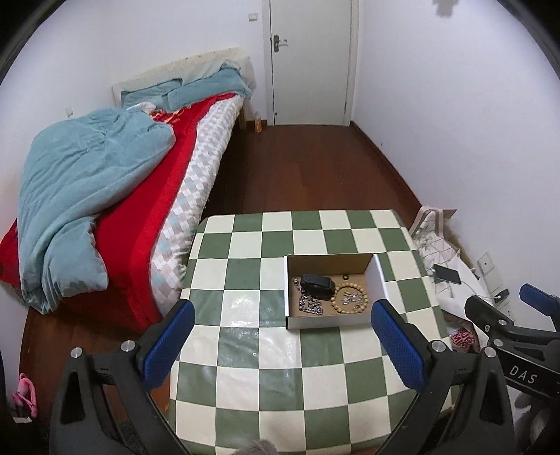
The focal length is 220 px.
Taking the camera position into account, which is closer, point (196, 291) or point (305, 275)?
point (305, 275)

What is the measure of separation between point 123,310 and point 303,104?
89.91 inches

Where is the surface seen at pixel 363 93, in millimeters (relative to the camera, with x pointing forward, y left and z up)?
(1647, -798, 1403)

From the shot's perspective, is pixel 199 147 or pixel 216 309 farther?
pixel 199 147

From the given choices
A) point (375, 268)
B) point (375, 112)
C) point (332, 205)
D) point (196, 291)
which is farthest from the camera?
point (375, 112)

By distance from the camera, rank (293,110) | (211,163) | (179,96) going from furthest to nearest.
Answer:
1. (293,110)
2. (179,96)
3. (211,163)

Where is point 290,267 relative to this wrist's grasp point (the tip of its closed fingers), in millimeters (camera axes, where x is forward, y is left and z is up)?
(284, -17, -24)

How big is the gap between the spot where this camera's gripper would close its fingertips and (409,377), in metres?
0.09

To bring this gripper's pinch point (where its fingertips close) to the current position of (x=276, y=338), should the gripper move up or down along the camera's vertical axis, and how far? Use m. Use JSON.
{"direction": "down", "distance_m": 0.147}

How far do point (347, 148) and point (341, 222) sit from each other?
59.14 inches

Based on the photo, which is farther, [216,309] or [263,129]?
[263,129]

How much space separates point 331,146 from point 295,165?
49.7 cm

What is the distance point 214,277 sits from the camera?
0.44 metres

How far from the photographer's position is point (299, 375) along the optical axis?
30.9 cm

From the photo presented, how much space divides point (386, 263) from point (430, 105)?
1.09 metres

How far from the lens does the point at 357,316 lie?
321 millimetres

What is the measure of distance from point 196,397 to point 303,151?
177.5 centimetres

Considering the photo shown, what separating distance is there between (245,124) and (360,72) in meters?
1.34

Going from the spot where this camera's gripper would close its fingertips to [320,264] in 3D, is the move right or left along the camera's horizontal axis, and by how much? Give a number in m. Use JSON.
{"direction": "right", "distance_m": 0.074}

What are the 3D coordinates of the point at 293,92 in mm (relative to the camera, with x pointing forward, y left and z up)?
(1831, -115, 1473)

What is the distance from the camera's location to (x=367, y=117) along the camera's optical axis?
170.3cm

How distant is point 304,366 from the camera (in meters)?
0.32

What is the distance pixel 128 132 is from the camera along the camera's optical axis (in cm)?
63.0

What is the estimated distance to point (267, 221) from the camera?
547mm

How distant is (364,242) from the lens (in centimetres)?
49.6

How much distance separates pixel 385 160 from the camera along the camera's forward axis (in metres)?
1.52

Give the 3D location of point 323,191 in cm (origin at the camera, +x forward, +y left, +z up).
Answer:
(133.0, -26.8, 29.4)
